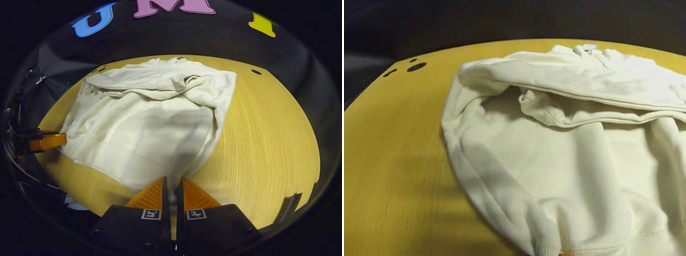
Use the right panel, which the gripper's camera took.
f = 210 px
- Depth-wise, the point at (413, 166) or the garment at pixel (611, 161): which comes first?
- It looks like the garment at pixel (611, 161) is nearer.
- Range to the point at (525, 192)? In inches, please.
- Close to 6.2 inches.
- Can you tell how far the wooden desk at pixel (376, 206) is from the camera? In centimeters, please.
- It's roughly 17.5 centimeters from the lens.
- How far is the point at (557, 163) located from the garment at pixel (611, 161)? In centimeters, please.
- Around 4.9 centimeters, point to point.
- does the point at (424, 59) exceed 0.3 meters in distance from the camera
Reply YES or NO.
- YES
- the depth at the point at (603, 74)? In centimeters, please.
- Around 29.2 centimeters.
